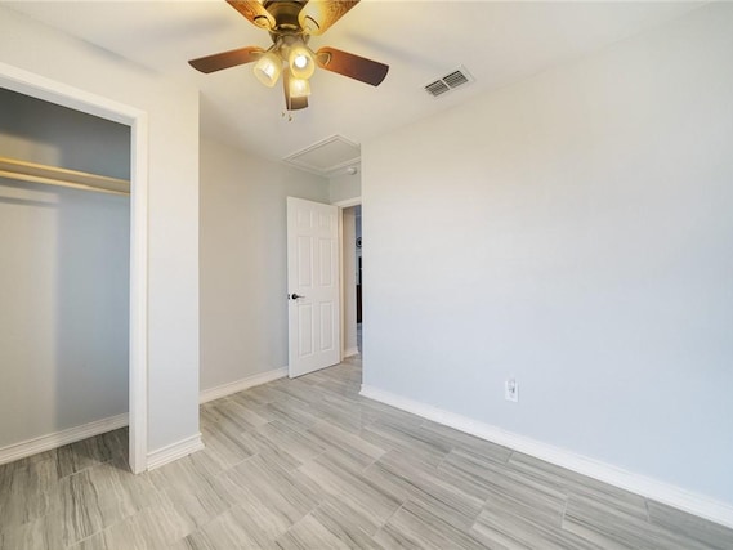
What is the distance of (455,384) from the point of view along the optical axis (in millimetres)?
2295

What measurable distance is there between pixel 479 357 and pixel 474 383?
202mm

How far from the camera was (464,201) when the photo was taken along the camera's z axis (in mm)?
2235

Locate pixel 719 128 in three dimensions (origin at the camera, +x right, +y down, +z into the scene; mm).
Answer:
(1672, -701, 1479)

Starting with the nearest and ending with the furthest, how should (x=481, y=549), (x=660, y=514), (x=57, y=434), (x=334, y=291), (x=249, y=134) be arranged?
(x=481, y=549) < (x=660, y=514) < (x=57, y=434) < (x=249, y=134) < (x=334, y=291)

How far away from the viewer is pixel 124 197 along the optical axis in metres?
2.13

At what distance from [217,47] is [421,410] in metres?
2.90

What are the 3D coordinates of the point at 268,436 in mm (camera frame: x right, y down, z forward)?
(-728, 1177, 2062)

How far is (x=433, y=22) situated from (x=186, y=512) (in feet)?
9.15

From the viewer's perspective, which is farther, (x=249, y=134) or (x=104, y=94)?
(x=249, y=134)

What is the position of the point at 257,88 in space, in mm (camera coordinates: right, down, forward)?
(-773, -1300, 1957)

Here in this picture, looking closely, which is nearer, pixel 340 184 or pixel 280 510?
pixel 280 510

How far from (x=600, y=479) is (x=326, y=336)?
8.73ft

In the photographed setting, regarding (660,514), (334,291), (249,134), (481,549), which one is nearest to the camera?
(481,549)

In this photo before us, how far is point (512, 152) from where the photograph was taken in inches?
80.1

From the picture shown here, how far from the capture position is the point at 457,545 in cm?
128

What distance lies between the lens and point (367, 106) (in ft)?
7.31

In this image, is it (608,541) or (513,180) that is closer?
(608,541)

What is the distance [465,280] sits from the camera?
7.35 feet

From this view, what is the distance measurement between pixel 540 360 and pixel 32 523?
2.85 meters

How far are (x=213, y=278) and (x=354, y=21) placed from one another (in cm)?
233

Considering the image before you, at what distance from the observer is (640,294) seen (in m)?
1.64

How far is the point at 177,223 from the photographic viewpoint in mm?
1806
